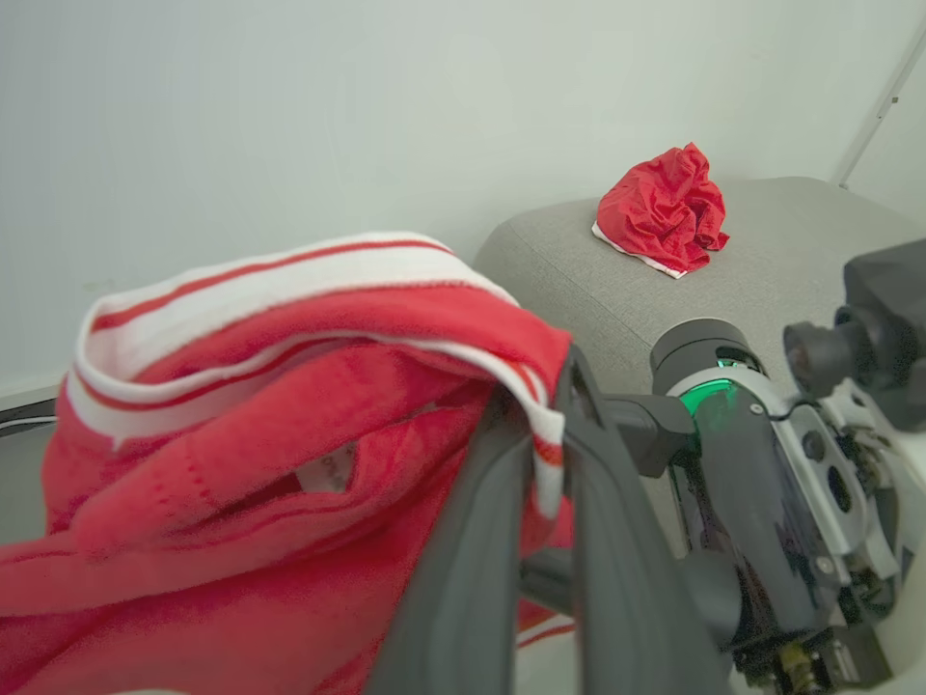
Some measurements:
Question: Before I do anything, I need to know how wide the garment @ 661,208 is. (Unit: cm) Reply in plain English.
Answer: About 14.3 centimetres.

Question: At what distance from the camera does the garment @ 661,208 appear in cm? Reply in plain English.
Answer: 56.2 centimetres from the camera.

